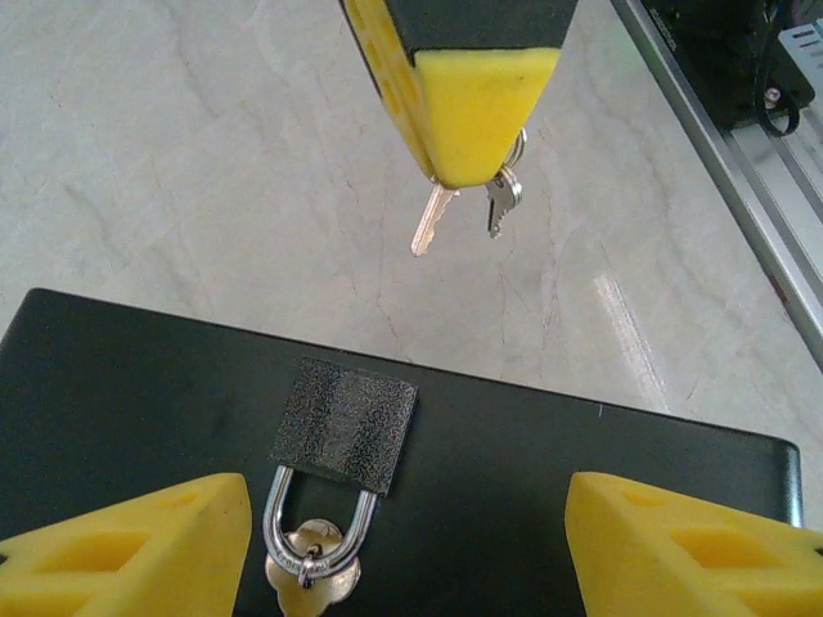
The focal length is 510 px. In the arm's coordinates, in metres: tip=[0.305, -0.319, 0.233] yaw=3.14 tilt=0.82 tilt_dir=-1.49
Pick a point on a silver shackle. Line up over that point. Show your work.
Silver shackle: at (319, 514)
Going straight down, the gripper lands at: (422, 500)
Gap right in the picture ≈ -0.026 m
Gap up in the picture ≈ -0.003 m
Picture right, in the arm's axes = (cos(yaw), sin(yaw)) = (cos(3.14), sin(3.14)) = (-1.000, 0.002)
Picture up, in the arm's axes = (-sin(yaw), cos(yaw)) = (-0.002, -1.000)
Move = gap right × picture right + gap up × picture up = -0.026 × (-1.000, 0.002) + (-0.003) × (-0.002, -1.000) = (0.026, 0.003) m
Target = tip + move = (0.305, -0.319) + (0.026, 0.003) = (0.331, -0.316) m
Distance to move = √(0.026² + 0.003²) = 0.026 m
Lined up before moving (within 0.02 m)? 0.026 ≥ 0.02, so no
